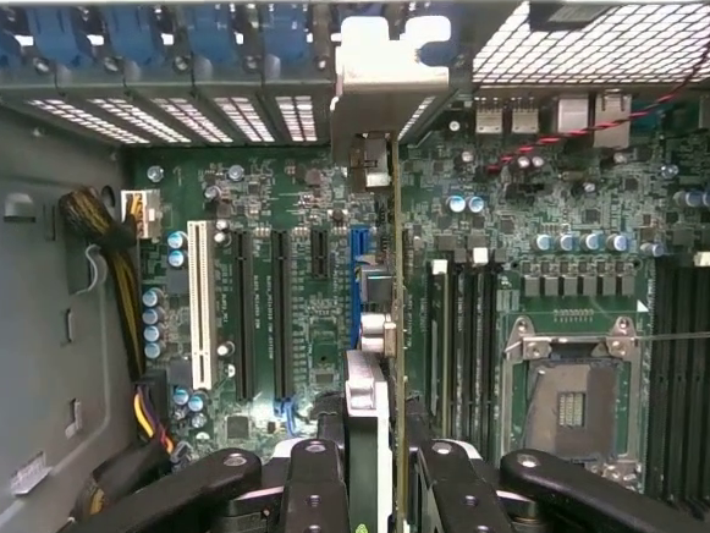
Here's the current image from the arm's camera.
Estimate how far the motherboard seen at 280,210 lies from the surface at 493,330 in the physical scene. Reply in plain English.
The distance separating the surface at 493,330 and the motherboard seen at 280,210 is roughly 129 millimetres.

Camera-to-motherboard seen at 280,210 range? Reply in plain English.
The motherboard seen at 280,210 has a depth from the camera of 251 millimetres.

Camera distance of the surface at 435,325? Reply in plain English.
Looking through the camera, the surface at 435,325 is about 248 millimetres away.

